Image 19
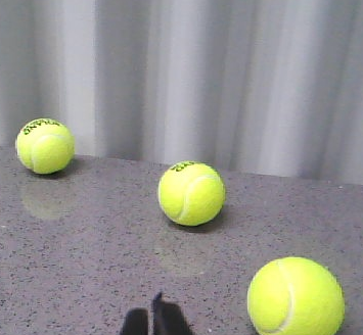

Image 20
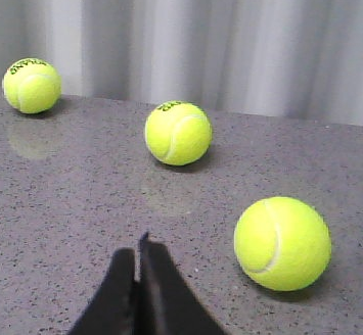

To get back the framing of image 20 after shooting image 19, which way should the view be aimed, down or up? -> down
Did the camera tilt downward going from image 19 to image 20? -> yes
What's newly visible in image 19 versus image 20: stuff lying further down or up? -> up
